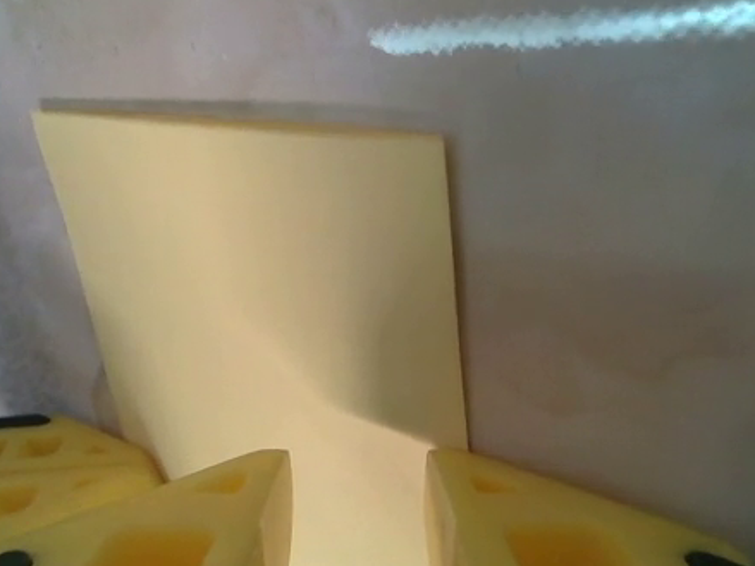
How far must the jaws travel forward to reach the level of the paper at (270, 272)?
about 2.1 centimetres

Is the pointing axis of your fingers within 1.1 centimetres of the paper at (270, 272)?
no

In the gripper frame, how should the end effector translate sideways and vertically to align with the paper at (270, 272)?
1.3 centimetres to the left and 2.1 centimetres up

